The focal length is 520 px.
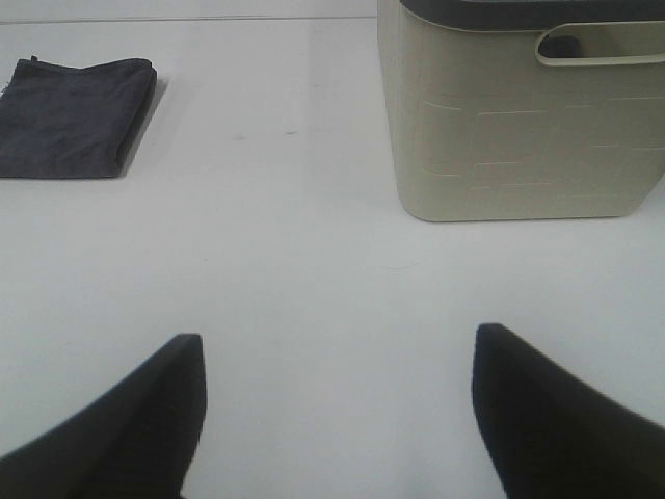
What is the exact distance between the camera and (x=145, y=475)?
0.085 metres

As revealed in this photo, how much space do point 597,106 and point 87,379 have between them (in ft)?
1.176

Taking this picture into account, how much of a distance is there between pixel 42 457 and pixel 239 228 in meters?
0.348

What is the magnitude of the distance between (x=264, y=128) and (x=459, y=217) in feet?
0.695

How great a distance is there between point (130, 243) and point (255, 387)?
16.4 cm

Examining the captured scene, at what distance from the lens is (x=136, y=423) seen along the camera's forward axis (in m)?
0.082

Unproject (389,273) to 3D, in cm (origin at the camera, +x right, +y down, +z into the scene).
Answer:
(4.1, 3.1, 38.0)

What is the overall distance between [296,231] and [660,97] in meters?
0.257

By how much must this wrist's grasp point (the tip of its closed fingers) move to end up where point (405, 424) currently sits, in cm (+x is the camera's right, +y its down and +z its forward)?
(4.3, 8.2, 18.8)

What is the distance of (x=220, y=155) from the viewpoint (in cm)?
47.9

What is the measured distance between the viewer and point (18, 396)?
1.073 ft

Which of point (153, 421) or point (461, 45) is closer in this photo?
point (153, 421)

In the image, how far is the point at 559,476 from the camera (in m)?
0.081

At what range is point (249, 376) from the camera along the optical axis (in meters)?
0.330

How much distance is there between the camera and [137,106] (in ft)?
1.595

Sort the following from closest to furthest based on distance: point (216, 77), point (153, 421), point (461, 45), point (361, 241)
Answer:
point (153, 421) < point (461, 45) < point (361, 241) < point (216, 77)

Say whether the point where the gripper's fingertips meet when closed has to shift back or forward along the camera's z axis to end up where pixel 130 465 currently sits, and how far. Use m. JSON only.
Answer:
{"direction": "back", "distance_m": 0.041}

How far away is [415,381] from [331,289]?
8.8 cm

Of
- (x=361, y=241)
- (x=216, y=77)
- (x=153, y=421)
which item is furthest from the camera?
(x=216, y=77)

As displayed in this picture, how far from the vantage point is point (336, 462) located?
0.296 metres

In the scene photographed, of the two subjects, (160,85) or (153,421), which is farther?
(160,85)

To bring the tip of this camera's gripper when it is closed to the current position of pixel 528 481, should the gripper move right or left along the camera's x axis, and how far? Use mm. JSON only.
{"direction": "right", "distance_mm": 35}

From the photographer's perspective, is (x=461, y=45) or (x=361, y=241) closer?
(x=461, y=45)

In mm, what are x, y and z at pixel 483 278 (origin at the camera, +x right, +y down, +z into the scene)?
(108, 33, 373)

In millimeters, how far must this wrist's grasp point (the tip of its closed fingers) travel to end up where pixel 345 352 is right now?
224

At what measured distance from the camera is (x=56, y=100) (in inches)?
19.05

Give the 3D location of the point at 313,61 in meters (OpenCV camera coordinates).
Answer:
(-0.021, -0.186, 0.570)
